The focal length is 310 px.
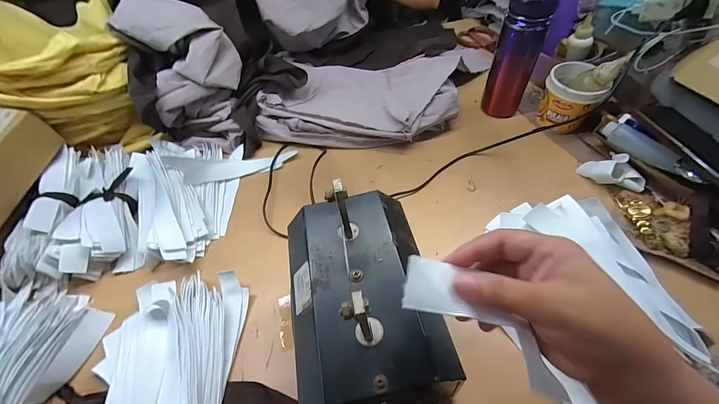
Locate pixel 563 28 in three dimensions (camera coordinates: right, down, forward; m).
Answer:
(0.409, -0.348, 0.612)

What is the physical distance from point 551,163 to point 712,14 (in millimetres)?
300

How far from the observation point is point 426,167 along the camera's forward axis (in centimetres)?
56.4

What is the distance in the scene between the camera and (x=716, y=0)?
0.447 metres

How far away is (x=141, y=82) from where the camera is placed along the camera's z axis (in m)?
0.529

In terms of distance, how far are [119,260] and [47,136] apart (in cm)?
32.6

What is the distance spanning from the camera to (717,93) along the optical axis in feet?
1.317

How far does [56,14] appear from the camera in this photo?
628 millimetres

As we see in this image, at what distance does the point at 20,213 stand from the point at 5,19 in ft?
1.551

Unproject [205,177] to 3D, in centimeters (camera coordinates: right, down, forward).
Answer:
(-27.8, -4.4, 55.3)

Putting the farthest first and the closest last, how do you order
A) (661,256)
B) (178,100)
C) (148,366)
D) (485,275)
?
1. (178,100)
2. (661,256)
3. (148,366)
4. (485,275)

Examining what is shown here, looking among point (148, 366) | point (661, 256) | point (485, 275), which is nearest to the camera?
point (485, 275)

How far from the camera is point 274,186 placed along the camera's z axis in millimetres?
542

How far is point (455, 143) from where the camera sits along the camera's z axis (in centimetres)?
58.1

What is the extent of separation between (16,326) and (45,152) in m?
0.381

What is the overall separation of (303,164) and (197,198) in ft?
0.635

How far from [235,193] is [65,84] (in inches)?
12.19

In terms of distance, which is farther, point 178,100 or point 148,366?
point 178,100

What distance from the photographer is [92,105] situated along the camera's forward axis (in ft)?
1.762

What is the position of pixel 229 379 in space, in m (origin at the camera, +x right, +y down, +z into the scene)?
(-0.155, 0.212, 0.363)

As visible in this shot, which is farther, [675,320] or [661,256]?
[661,256]

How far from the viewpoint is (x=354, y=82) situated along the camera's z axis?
2.191 ft
